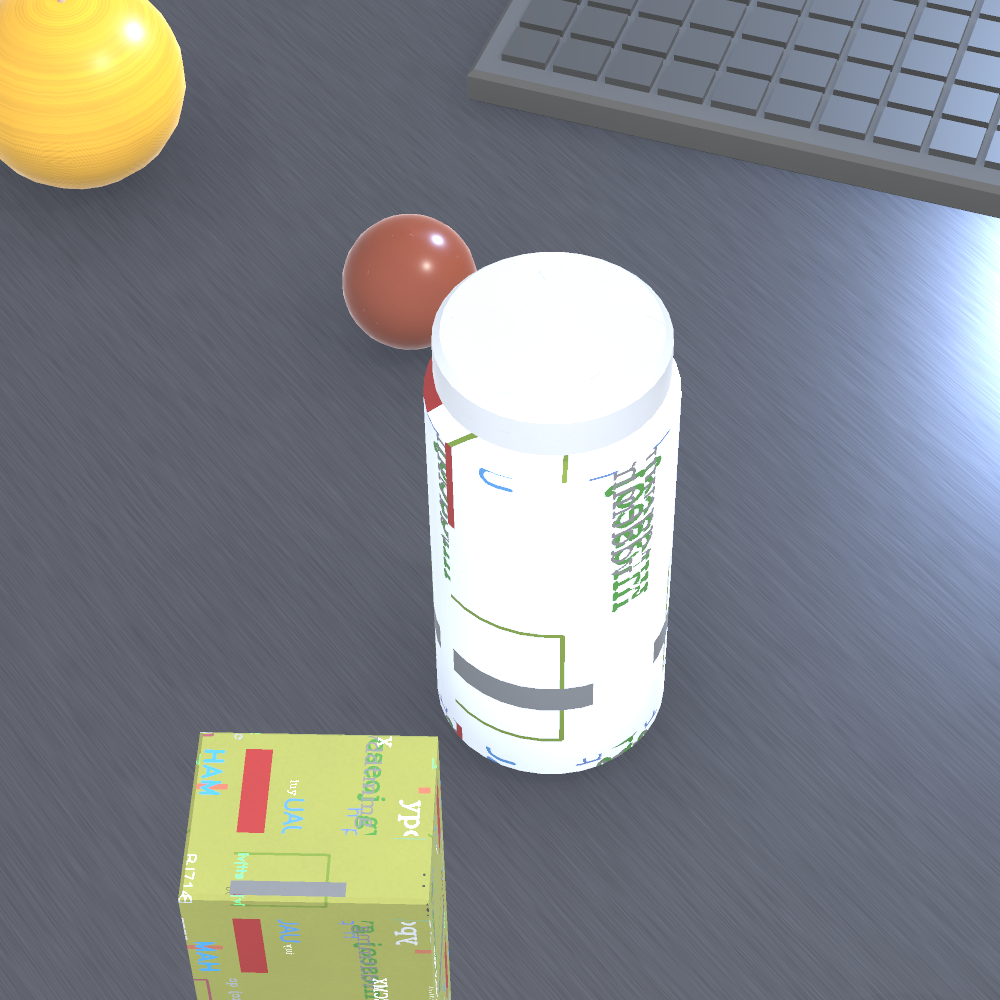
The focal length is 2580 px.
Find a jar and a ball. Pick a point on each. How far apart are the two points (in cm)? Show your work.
Jar: at (551, 508), depth ≈ 62.7 cm
Ball: at (403, 278), depth ≈ 79.6 cm
Gap across the image ≈ 8.2 cm
Depth gap = 79.6 - 62.7 = 16.9 cm
Distance = √(gap across the image² + depth gap²) = √(8.2² + 16.9²) = 18.8 cm
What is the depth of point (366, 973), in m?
0.496
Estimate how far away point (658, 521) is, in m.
0.653
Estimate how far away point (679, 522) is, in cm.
77.8
